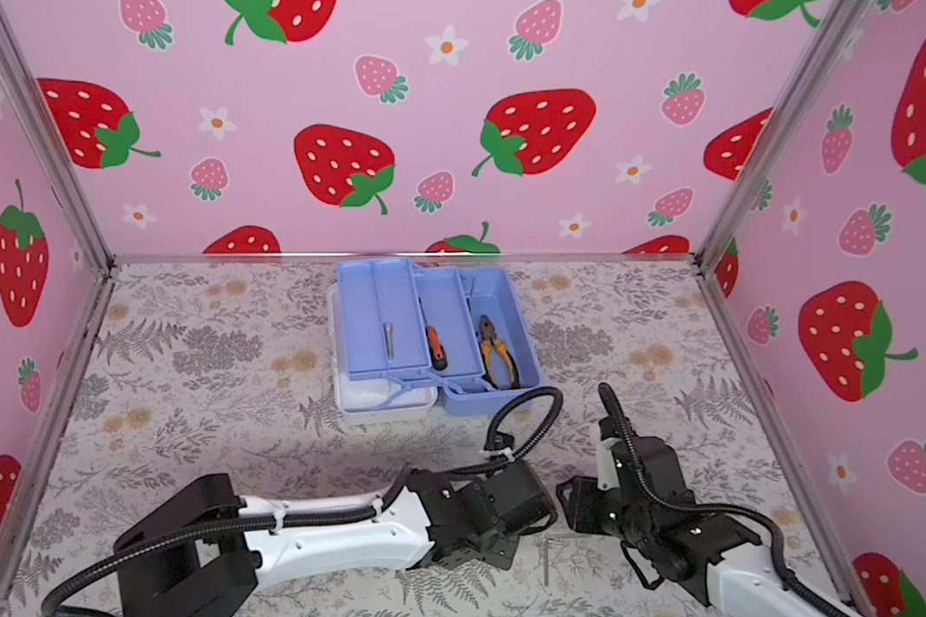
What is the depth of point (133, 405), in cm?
103.6
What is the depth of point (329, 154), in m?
1.106
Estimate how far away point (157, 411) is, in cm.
102.7
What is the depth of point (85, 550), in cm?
88.8
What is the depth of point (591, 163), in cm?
111.1
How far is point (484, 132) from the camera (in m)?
1.069
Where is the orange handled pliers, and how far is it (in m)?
(491, 342), 1.091 m
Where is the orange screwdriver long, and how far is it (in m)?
(435, 343), 1.002 m
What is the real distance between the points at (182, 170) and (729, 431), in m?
1.010
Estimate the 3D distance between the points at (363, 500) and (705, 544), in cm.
34.1
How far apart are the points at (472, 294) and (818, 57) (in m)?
0.627
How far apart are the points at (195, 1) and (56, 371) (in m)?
0.662
